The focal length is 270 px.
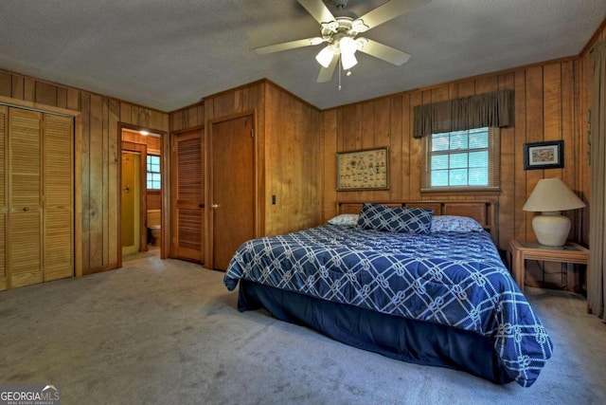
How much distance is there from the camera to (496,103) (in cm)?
315

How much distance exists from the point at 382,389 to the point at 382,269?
25.3 inches

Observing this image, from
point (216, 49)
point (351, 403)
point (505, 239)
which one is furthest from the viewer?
point (505, 239)

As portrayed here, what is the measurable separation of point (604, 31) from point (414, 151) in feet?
6.32

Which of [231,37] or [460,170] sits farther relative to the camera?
[460,170]

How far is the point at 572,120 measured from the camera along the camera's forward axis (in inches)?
112

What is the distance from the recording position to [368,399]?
1.36m

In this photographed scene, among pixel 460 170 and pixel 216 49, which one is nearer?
pixel 216 49

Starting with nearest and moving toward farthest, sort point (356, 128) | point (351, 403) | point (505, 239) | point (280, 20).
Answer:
point (351, 403) → point (280, 20) → point (505, 239) → point (356, 128)

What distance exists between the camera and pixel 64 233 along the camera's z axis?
3457 millimetres

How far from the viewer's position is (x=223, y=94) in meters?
3.72

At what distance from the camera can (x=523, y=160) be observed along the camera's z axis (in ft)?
10.1

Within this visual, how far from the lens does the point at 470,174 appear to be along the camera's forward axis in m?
3.37

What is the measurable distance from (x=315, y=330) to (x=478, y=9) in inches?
110

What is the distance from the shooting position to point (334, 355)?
69.0 inches

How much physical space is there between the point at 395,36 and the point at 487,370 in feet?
8.63

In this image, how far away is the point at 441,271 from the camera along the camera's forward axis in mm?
1562

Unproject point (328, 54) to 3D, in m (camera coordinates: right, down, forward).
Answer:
(0.20, -1.18, 2.12)

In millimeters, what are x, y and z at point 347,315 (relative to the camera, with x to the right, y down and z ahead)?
(314, 805, 1902)

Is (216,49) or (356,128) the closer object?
(216,49)

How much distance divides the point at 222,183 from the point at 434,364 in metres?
3.13

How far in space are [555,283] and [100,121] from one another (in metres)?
6.05

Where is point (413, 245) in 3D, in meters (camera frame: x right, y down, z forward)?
(0.91, 0.35, 2.19)
